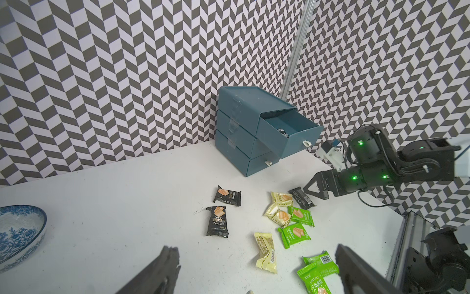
Would advancing the gripper 620 mm along its pointing direction carry the fingertips beyond the point level with the drawer at (248, 144)? True or false? -> true
Picture-wise, is the black packet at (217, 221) up or down from the drawer at (248, 144)? -> down
Would the black packet need to move right or left in this photo to end up aligned with the gripper? -> right
